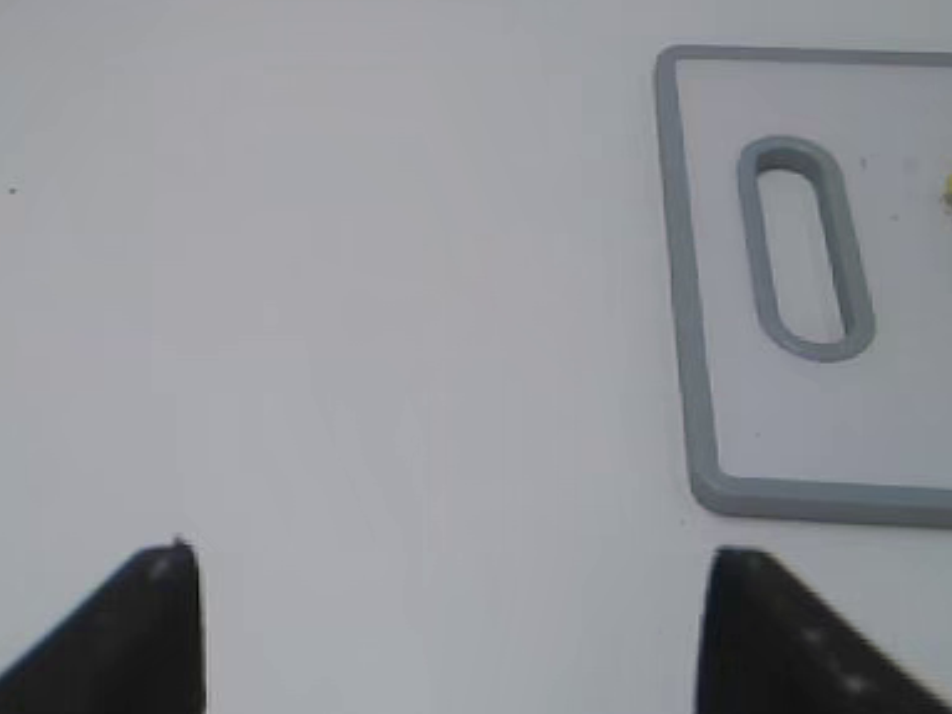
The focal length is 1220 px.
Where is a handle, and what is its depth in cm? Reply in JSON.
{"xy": [796, 155], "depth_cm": 48.2}
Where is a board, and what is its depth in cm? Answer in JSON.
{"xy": [906, 354], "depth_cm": 42.0}
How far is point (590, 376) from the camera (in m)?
0.421
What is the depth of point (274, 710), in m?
0.348
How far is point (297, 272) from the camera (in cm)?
45.2
